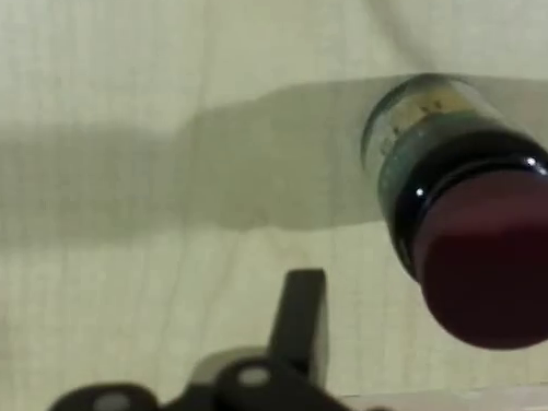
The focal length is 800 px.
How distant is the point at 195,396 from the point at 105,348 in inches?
6.69

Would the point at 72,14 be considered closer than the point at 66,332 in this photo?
Yes

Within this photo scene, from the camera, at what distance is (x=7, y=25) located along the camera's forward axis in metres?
0.246

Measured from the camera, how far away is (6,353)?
0.931ft

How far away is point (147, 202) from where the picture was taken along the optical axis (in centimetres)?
26.5

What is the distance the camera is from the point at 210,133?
258 millimetres

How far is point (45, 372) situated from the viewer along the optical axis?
0.287m

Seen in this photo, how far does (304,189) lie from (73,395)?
160mm

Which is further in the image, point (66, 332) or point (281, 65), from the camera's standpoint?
point (66, 332)

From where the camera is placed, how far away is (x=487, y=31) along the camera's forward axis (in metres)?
0.246

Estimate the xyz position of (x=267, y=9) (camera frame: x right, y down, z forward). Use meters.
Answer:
(-0.001, -0.059, 0.244)

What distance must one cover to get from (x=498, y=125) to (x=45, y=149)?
140 millimetres

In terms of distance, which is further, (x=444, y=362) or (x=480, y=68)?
(x=444, y=362)

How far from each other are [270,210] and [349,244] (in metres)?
0.029

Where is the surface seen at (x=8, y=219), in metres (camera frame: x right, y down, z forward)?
(-0.082, 0.004, 0.267)

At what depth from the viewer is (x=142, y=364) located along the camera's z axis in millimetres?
286

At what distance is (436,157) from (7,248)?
0.149m

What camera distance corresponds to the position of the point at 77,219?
0.877 ft

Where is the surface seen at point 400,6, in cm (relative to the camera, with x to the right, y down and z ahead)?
(3.9, -6.1, 24.4)

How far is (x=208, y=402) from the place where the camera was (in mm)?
116

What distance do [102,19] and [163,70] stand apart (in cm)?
2.2
